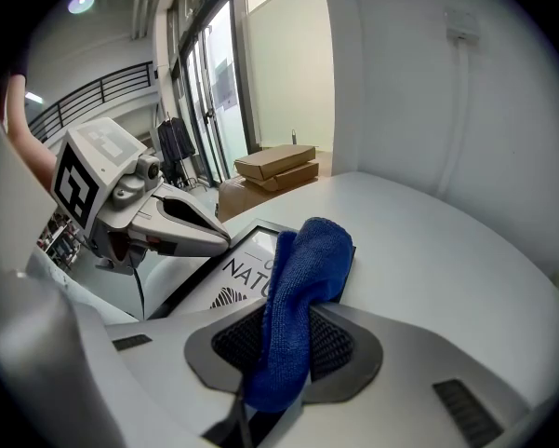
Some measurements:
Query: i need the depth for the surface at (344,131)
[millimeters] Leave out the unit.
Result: 376
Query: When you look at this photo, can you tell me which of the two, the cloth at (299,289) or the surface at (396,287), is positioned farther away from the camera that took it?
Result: surface at (396,287)
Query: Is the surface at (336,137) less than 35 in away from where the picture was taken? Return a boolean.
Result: true
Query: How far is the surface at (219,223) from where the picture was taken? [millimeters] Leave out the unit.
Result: 173
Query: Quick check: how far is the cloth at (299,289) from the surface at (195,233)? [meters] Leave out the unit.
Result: 0.117
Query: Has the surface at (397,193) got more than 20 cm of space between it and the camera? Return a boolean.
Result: true
